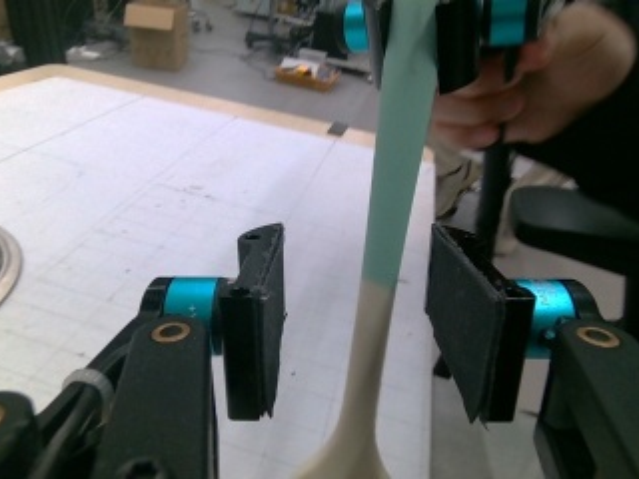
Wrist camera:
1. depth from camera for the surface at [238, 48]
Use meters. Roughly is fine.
Roughly 3.38 m from the viewpoint.
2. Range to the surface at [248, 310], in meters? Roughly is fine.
It's 0.08 m away.
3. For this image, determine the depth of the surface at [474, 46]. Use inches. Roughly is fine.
4 in or so.
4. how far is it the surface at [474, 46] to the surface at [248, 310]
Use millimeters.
Straight line: 90 mm.
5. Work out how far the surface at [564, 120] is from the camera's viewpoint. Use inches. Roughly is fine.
About 9 in.
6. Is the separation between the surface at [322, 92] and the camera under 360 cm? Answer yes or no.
yes
